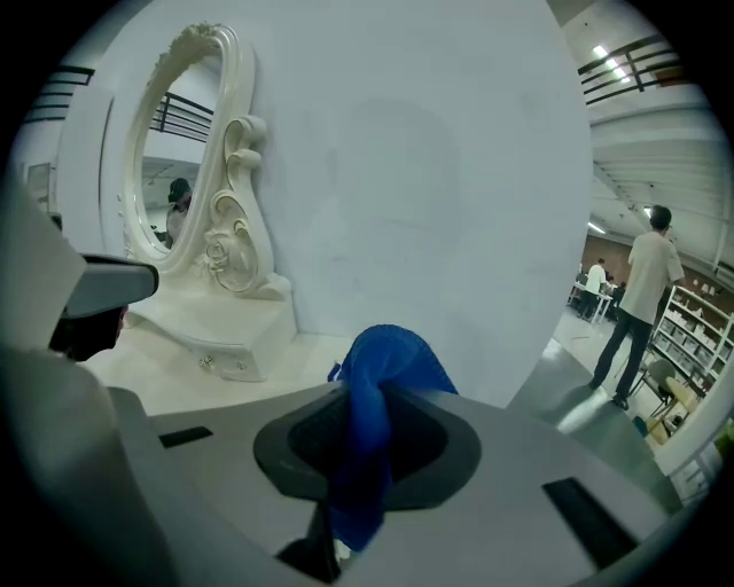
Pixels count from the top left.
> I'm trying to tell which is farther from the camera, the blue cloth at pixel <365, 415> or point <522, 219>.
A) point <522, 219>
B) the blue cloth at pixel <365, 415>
A)
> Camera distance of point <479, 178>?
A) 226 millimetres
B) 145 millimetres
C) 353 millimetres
A)
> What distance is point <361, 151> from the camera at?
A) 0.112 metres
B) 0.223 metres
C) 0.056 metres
B)
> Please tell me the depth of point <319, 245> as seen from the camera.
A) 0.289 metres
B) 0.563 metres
A)
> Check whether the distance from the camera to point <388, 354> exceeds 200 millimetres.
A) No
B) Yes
A)
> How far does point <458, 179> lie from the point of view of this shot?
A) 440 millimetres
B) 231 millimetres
B)
